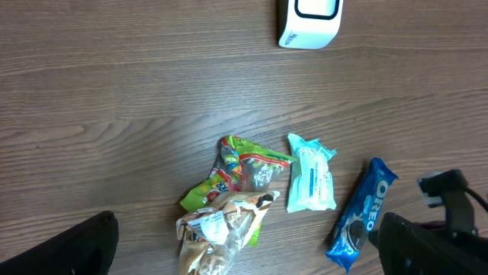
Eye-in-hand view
One statement says the blue Oreo pack is right of the image centre; another says it is left. Which should be rejected, the first or the second?
the second
If the photo were rotated 360 degrees, which side would the blue Oreo pack end up on, right or left?
right
